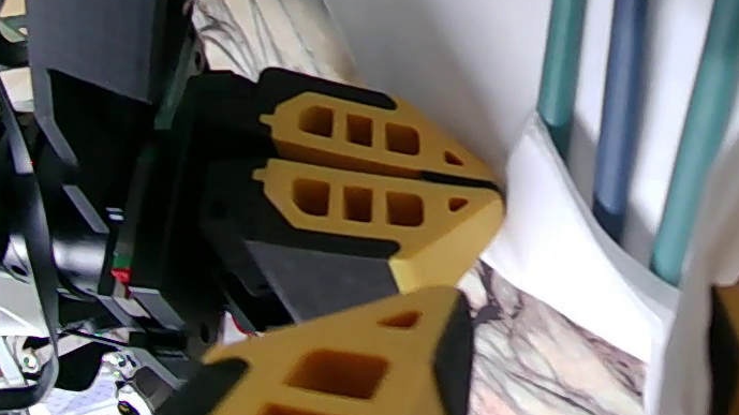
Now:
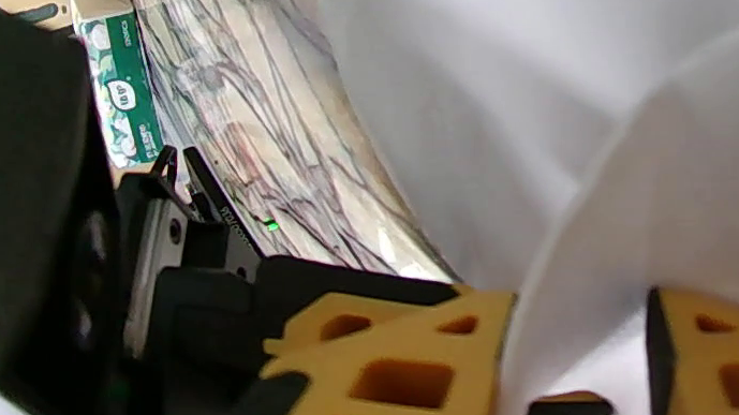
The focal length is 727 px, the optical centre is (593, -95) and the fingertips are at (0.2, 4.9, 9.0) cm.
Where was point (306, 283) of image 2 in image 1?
[290, 85]
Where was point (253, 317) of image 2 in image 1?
[252, 103]
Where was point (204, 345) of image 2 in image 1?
[219, 117]
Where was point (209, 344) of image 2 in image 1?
[223, 116]
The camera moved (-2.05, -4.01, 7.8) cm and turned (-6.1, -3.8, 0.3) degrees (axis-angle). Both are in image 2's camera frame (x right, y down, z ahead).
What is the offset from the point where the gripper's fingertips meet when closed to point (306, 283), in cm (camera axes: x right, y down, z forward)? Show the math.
In image 1: (290, 85)
Lens distortion: too large to triangulate
Depth by eye ≈ 11.1 cm
Right of the camera ≈ -5.3 cm
Down from the camera ≈ 7.0 cm
Offset = (right, down, depth) − fingertips = (-5.3, 7.0, 11.1) − (0.2, 4.9, 9.0) = (-5.5, 2.1, 2.1) cm
Is that point where the fingertips would close? no
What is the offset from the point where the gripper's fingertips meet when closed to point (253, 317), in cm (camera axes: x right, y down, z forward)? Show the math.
In image 1: (252, 103)
Lens distortion: too large to triangulate
Depth by eye ≈ 10.1 cm
Right of the camera ≈ -6.1 cm
Down from the camera ≈ 7.3 cm
Offset = (right, down, depth) − fingertips = (-6.1, 7.3, 10.1) − (0.2, 4.9, 9.0) = (-6.3, 2.4, 1.1) cm
Is that point where the fingertips would close? no
